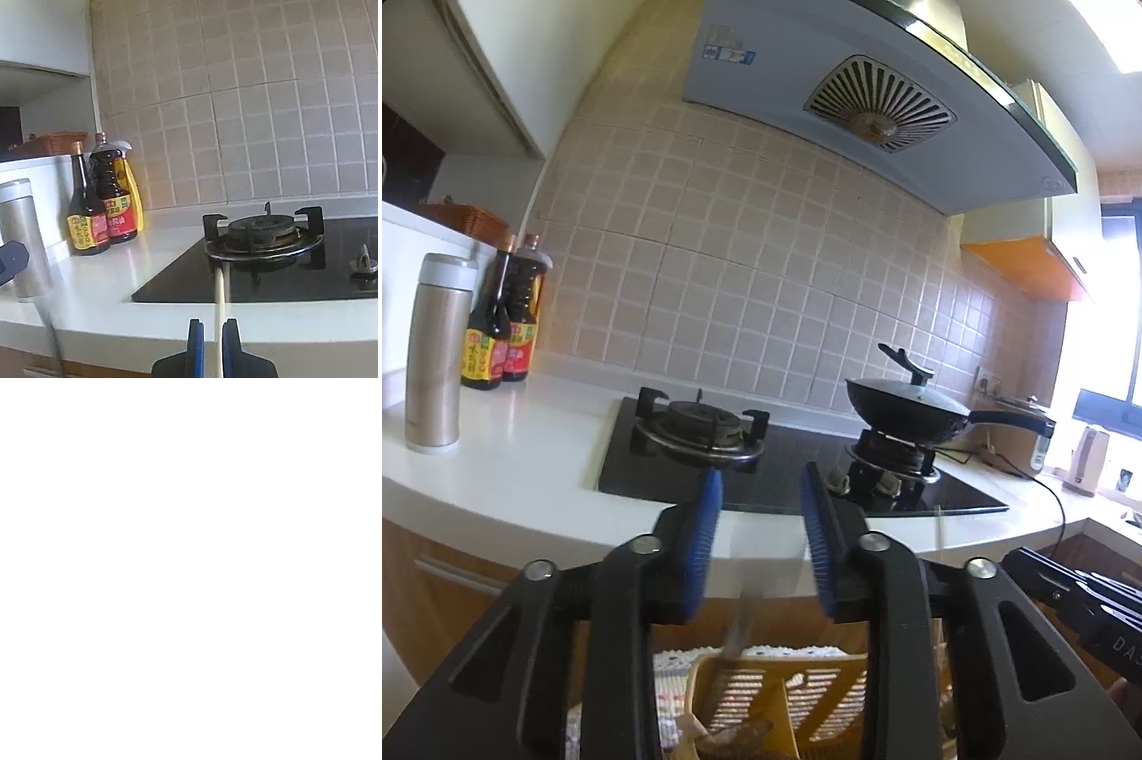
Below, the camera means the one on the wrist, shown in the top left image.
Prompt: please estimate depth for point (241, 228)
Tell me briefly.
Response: Around 60.3 cm.

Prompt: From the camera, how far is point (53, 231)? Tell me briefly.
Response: Somewhere near 77.5 cm.

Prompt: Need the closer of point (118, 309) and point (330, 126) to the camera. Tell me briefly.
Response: Point (118, 309) is nearer the lens.

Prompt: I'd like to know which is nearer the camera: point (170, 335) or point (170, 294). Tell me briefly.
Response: Point (170, 335) sits closer.

